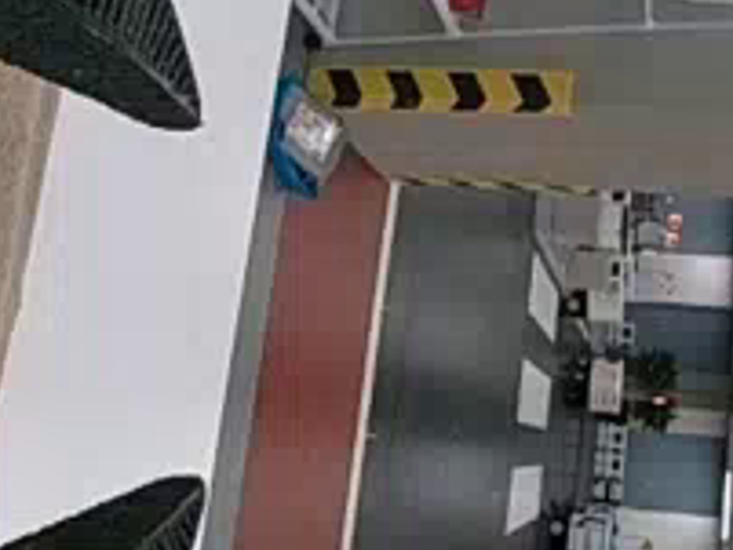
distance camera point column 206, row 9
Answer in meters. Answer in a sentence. Relative to the camera, point column 206, row 9 sits at a depth of 0.499 m.
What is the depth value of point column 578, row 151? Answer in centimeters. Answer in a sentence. Seen from the camera, point column 578, row 151 lies at a depth of 249.9 cm.
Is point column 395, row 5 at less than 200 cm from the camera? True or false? False.
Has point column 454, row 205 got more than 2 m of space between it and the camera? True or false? True.
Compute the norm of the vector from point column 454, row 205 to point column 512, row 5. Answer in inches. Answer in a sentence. distance from point column 454, row 205 to point column 512, row 5 is roughly 80.6 in
